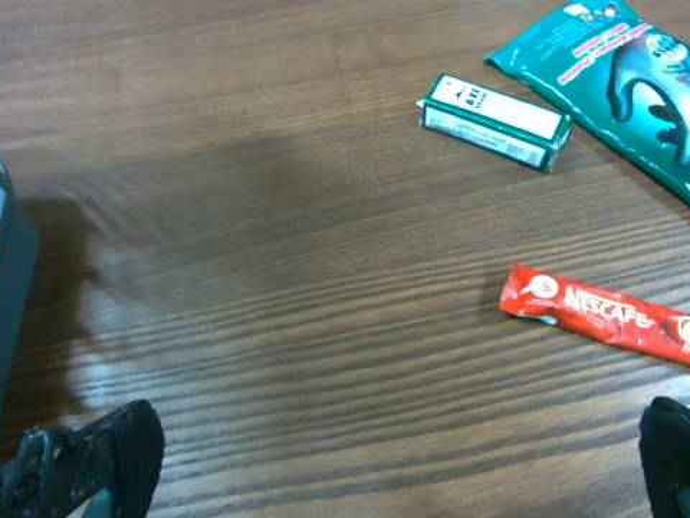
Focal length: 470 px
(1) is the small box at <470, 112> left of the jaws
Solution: no
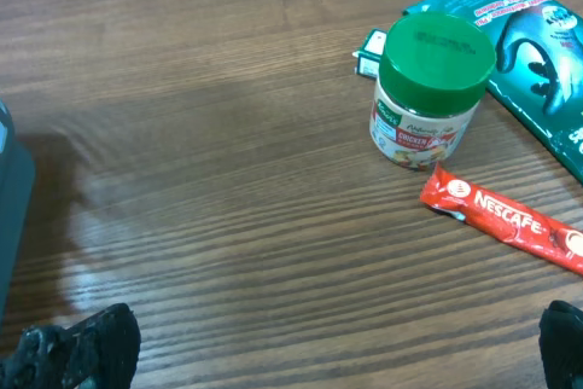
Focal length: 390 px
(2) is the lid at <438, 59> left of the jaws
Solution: no
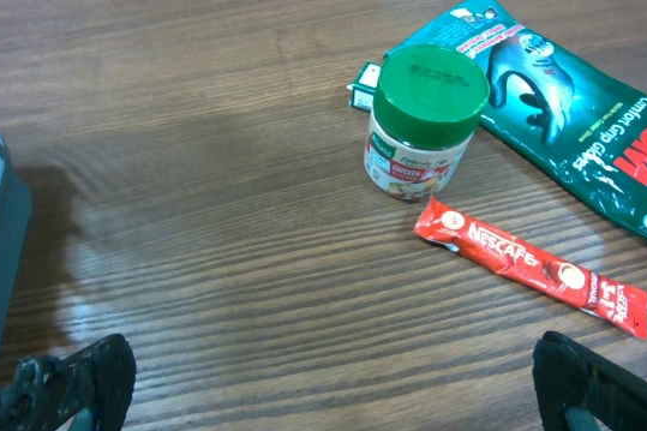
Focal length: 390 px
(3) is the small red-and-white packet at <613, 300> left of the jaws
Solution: no
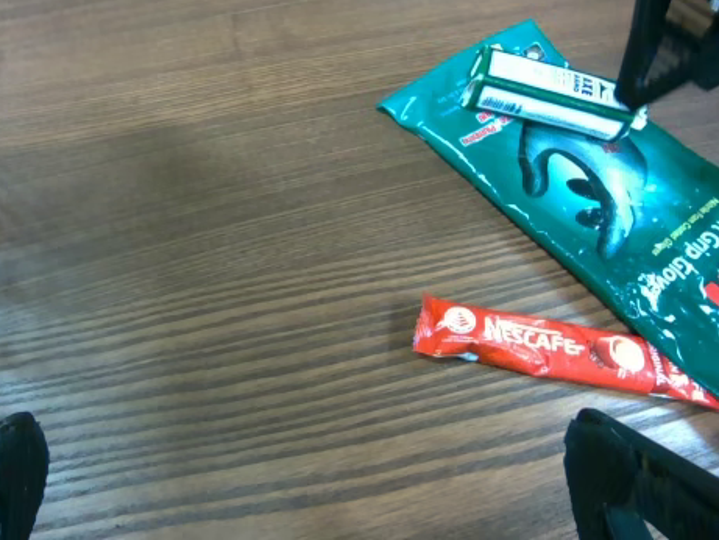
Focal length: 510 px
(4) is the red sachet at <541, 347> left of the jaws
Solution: no
